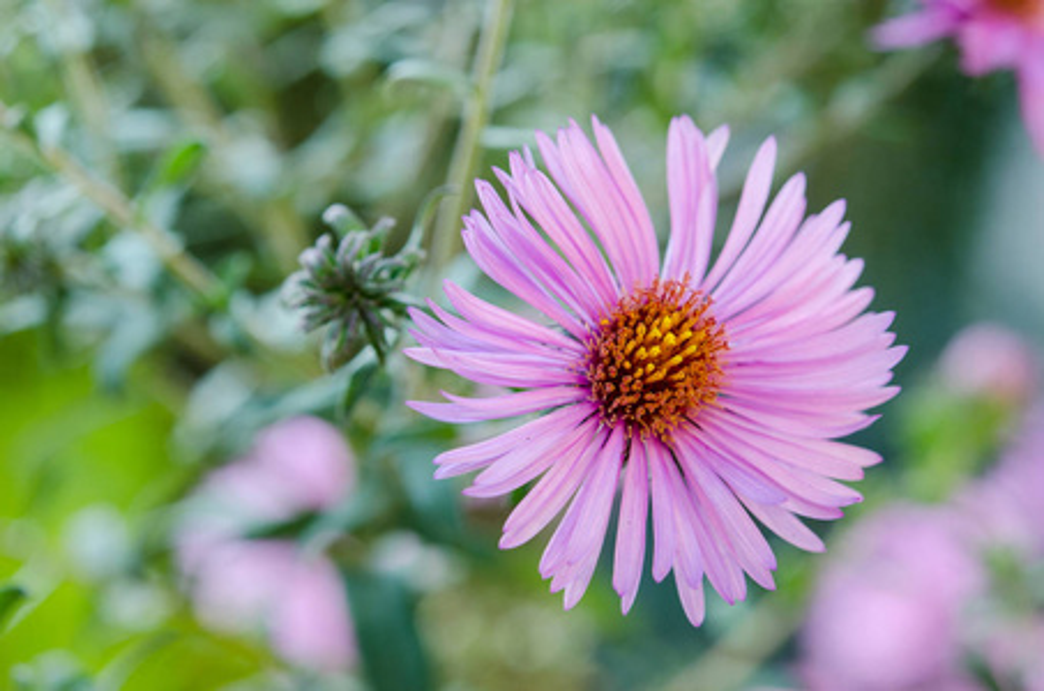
Does a 0.03 meters opening suffice to grasp the flower disc floret near (655,360) across its width? Answer: Yes.
Checking: how far is the flower disc floret near (655,360) from my camera right now? A rough figure will do. Answer in a sentence. Answer: I'd say 0.12 meters.
